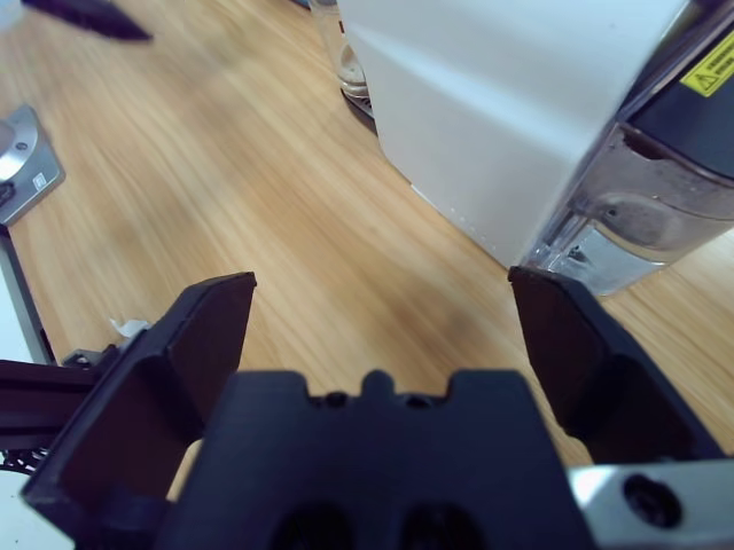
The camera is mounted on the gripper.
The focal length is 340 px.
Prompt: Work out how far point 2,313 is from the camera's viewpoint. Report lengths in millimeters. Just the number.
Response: 362

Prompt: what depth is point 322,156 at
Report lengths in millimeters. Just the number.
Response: 352

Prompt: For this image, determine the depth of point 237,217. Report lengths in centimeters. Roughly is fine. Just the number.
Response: 35

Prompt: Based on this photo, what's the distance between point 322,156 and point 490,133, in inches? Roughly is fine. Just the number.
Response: 8

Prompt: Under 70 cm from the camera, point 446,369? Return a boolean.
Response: true

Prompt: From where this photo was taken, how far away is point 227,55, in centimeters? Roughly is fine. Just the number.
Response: 42

